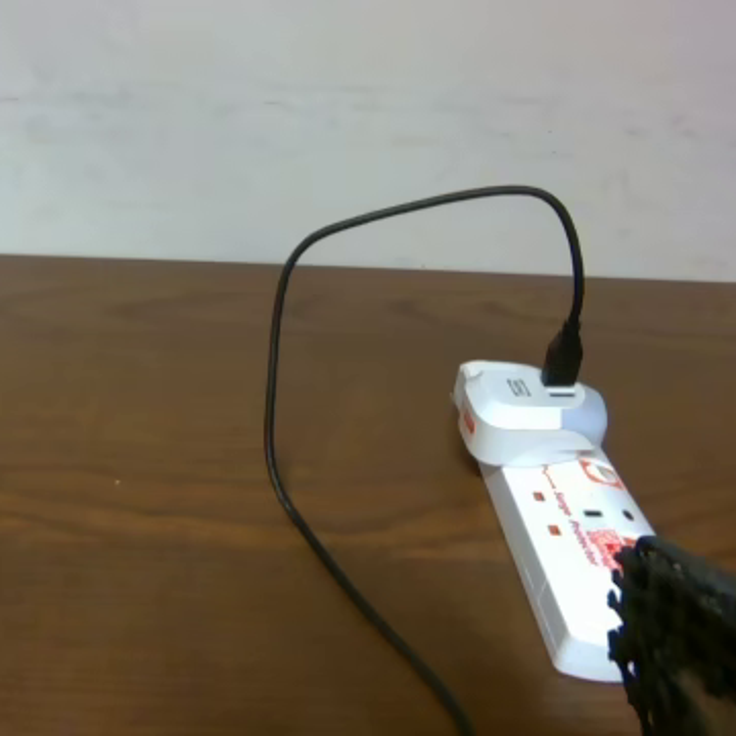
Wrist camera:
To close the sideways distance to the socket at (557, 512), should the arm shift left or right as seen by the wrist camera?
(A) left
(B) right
B

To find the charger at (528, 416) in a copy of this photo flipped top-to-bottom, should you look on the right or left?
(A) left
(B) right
B

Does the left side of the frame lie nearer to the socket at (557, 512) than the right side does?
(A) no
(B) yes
A

